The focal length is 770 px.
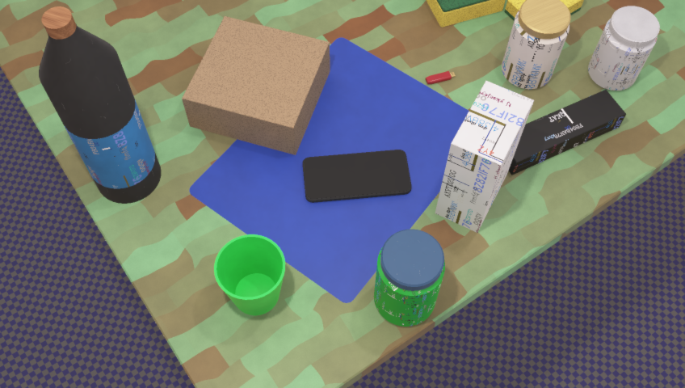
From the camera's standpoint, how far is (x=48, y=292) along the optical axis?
1.794 m

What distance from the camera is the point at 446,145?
42.50 inches

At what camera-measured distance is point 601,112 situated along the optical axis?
1068mm

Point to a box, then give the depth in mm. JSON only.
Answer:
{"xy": [258, 85], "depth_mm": 1046}

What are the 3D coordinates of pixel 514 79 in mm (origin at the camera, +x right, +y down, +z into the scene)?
(250, -166, 1116)

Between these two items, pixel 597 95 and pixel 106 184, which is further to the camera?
pixel 597 95

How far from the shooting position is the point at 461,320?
69.50 inches

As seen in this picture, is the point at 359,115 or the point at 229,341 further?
the point at 359,115

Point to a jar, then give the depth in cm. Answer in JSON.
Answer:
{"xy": [535, 43], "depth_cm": 103.8}

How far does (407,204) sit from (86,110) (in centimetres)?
42.6

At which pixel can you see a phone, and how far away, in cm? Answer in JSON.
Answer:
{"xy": [356, 175], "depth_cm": 104.5}

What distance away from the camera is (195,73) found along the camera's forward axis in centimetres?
105.5

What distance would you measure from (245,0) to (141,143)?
36.5cm

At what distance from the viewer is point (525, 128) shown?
105.4cm

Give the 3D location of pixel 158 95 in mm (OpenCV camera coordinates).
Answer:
(-267, -143, 1120)

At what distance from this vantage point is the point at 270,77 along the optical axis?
1.053 metres

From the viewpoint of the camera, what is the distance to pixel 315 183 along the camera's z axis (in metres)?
1.039

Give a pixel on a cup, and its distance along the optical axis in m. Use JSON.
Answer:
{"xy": [250, 272], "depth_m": 0.975}

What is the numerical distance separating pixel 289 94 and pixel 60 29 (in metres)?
0.338

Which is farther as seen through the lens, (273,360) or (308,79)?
(308,79)

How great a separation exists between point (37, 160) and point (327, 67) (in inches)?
45.19
